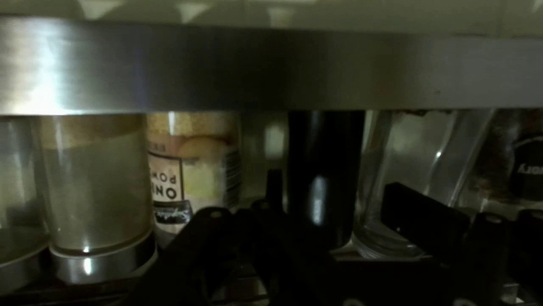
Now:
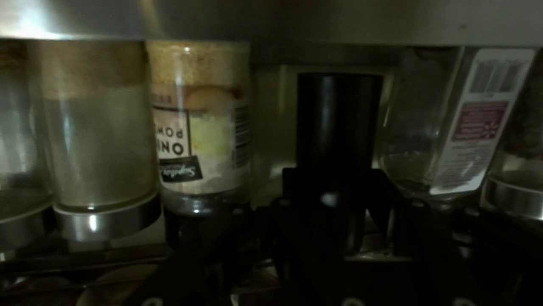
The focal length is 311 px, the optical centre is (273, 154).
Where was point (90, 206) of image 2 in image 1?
[86, 249]
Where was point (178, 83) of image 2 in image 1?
[172, 133]
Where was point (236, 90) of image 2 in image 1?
[227, 137]
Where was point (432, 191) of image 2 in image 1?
hidden
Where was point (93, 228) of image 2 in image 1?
[88, 271]
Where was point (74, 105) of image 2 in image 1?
[71, 154]
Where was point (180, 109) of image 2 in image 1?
[173, 157]
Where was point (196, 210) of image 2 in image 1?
hidden
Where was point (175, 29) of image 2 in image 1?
[169, 102]
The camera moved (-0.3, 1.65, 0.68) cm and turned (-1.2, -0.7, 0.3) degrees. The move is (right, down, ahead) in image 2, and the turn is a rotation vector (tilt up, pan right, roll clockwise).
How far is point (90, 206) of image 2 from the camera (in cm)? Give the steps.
In image 1: (86, 249)
Lens distortion: small
Without the rotation = (86, 249) rotated by (1.2, 0.7, -0.3) degrees = (93, 242)
Shift in y = 242 - 206 = 36 px
Pixels from centre = 242 - 154 = 88 px
Depth = (focal length * move down - pixels from centre * move ahead) / shift = (311 * 1.65 - 88 * 0.68) / 36 = (513.15 - 59.84) / 36 = 453.31 / 36 = 12.6 cm
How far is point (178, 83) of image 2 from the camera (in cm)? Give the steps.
In image 1: (172, 133)
Lens distortion: small
Without the rotation = (172, 133) rotated by (1.2, 0.7, -0.3) degrees = (176, 127)
Shift in y = 127 - 83 = 44 px
Pixels from centre = 127 - 154 = -27 px
Depth = (focal length * move down - pixels from centre * move ahead) / shift = (311 * 1.65 - (-27) * 0.68) / 44 = (513.15 - (-18.36)) / 44 = 531.51 / 44 = 12.1 cm
